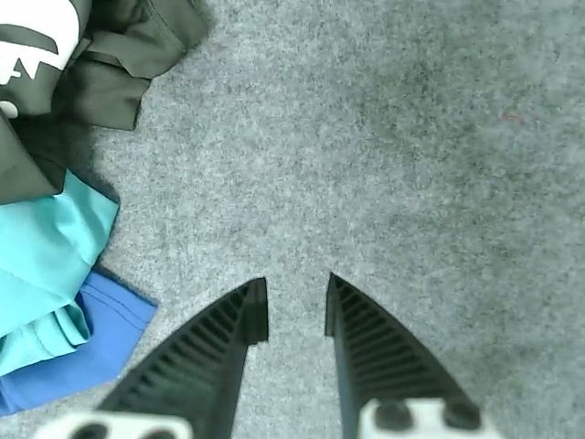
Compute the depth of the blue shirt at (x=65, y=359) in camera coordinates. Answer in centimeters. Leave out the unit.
24.7
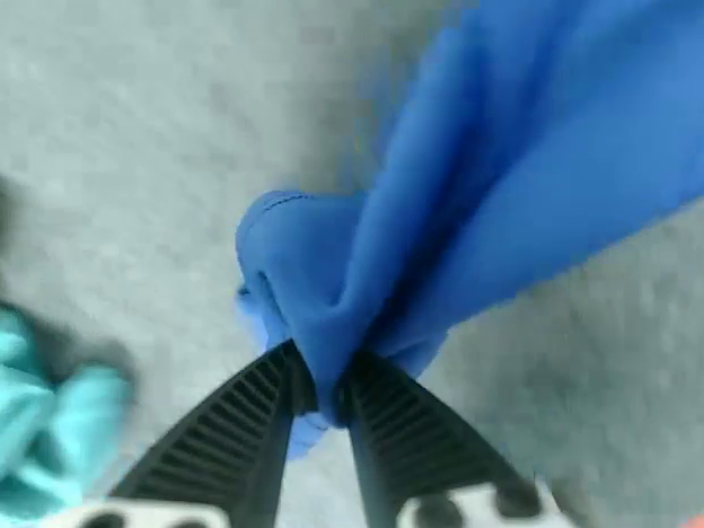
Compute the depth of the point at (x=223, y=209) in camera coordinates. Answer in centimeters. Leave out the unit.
24.4
